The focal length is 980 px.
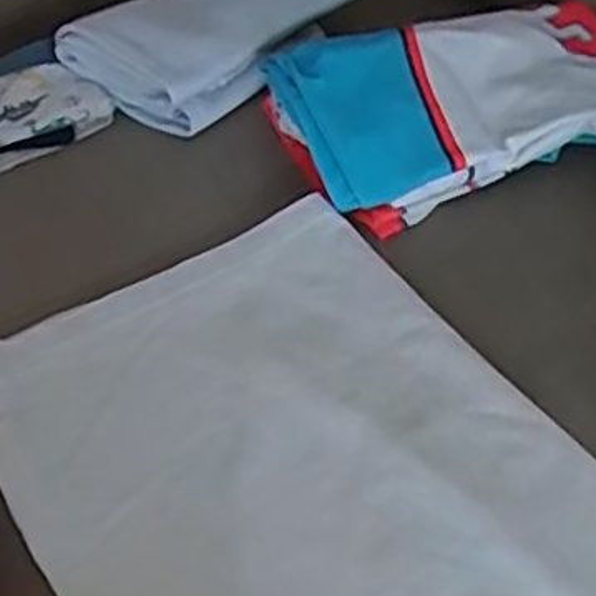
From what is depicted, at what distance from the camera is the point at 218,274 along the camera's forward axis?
582 mm

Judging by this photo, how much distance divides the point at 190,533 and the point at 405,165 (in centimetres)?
26.8

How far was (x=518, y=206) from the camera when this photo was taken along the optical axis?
0.625m

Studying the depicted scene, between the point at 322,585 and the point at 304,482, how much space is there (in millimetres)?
55

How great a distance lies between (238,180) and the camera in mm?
700

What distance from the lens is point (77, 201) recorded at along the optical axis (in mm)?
687

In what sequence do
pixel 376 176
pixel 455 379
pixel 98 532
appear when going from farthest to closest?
pixel 376 176 → pixel 455 379 → pixel 98 532

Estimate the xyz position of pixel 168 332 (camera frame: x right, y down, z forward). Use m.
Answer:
(-0.073, 0.020, 0.549)

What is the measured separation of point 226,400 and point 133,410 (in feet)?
0.160

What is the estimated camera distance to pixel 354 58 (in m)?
0.630

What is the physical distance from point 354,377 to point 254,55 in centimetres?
27.0

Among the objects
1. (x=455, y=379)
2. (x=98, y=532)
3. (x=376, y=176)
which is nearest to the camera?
(x=98, y=532)

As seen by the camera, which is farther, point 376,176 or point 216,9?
point 216,9

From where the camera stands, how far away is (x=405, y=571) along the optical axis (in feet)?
1.463

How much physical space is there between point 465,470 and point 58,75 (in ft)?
1.281

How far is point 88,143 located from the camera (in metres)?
0.672

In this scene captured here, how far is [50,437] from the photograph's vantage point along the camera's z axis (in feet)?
1.639

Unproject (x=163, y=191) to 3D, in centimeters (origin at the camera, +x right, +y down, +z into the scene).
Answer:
(-9.6, -7.6, 69.5)

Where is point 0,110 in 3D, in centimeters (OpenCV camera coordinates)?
(-19.9, -12.5, 64.7)

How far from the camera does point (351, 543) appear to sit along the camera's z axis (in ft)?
1.501

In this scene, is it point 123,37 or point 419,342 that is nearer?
point 419,342
